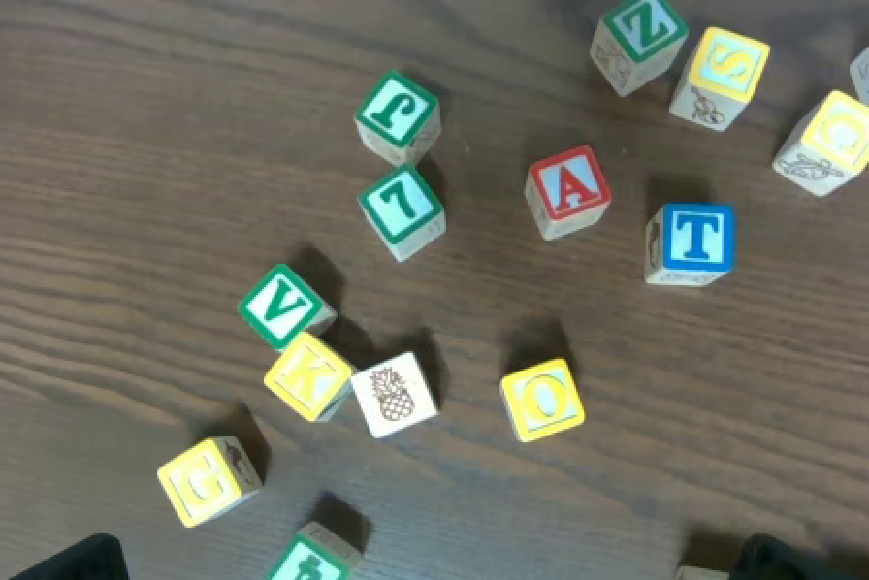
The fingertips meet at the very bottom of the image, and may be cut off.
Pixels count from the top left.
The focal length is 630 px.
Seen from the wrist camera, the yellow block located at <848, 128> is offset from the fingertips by 18.9 centimeters right.
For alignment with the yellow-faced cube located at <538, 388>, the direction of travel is right.
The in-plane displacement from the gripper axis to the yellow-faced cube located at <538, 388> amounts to 5.0 centimeters right and 6.4 centimeters down.
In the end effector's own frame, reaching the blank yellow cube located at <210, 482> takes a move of 9.4 centimeters left, 10.4 centimeters down and 15.4 centimeters forward.
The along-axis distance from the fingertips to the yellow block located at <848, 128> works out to 22.2 centimeters.
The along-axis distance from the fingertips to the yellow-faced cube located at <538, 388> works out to 16.8 centimeters.
